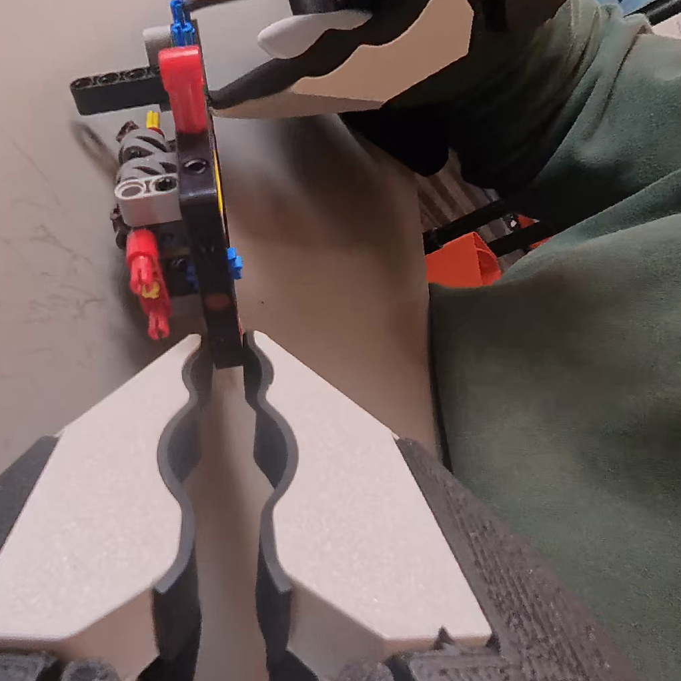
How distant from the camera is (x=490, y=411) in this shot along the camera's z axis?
297mm

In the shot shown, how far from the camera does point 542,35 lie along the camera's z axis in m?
0.359

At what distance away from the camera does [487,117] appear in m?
0.397

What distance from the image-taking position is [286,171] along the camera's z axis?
26.4 cm

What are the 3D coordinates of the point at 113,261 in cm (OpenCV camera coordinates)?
(-6.9, -2.3, 15.3)

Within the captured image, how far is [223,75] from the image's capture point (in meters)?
0.242

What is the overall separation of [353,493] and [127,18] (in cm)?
19.8

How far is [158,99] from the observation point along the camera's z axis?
0.494ft

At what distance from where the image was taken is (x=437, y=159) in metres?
0.445

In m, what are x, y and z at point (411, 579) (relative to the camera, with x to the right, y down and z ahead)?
(0.009, 0.032, 0.072)

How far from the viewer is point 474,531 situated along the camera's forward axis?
0.082 meters

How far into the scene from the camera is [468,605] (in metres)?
0.070

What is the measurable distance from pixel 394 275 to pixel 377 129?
0.101m

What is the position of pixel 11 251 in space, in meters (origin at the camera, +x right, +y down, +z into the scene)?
(-0.084, -0.023, 0.125)
